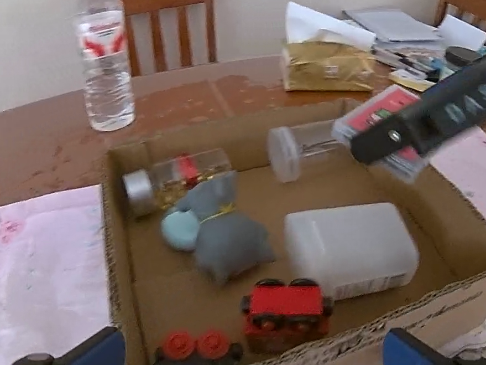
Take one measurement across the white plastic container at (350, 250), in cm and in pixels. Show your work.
Real span ~ 6.4 cm
Edge pixels: (343, 206), (361, 295)
Span in the image = sqrt((361 - 343)**2 + (295 - 206)**2) = 91 px
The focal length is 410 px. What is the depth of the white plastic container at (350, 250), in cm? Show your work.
Distance from the camera = focal length * real span / span in the image = 410 * 6.4 / 91 = 28.8 cm
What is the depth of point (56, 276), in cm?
32.3
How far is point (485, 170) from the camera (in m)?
0.430
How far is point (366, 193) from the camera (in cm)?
37.8
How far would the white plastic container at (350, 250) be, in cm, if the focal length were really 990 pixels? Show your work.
Distance from the camera = focal length * real span / span in the image = 990 * 6.4 / 91 = 69.6 cm
